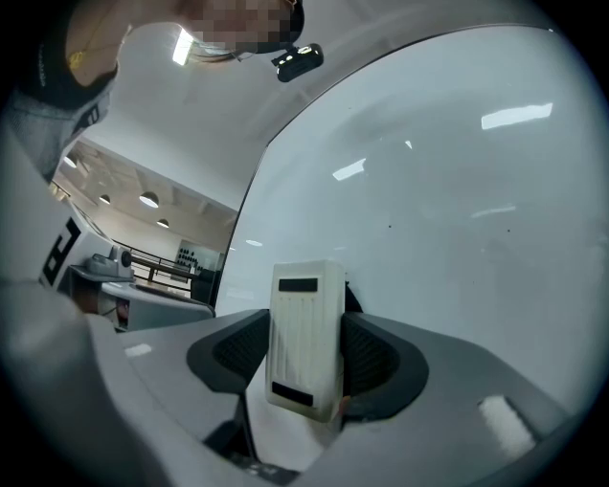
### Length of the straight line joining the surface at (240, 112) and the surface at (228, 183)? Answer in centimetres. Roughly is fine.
142 cm

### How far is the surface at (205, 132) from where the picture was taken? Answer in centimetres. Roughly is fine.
192 cm

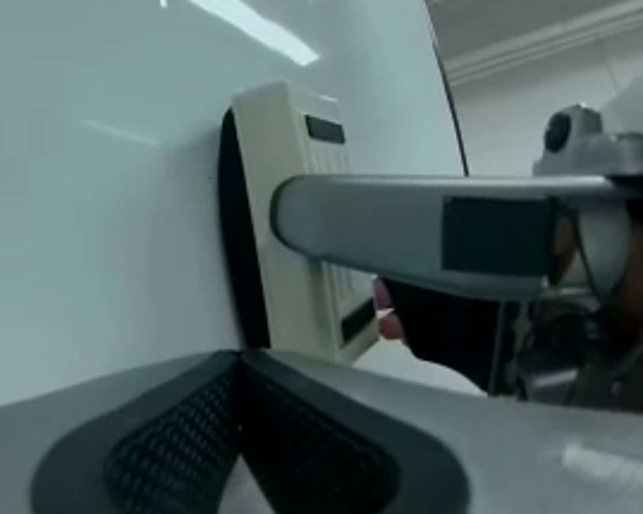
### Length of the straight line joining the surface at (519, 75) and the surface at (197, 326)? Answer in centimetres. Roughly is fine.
416 cm

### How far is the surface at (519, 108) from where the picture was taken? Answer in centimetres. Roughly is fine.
334 cm

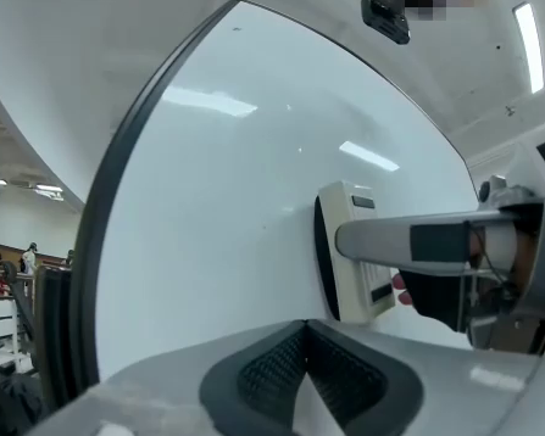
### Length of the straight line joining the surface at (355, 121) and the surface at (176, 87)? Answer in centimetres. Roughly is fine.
30 cm

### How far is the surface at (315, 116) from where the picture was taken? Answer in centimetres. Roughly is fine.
26 cm

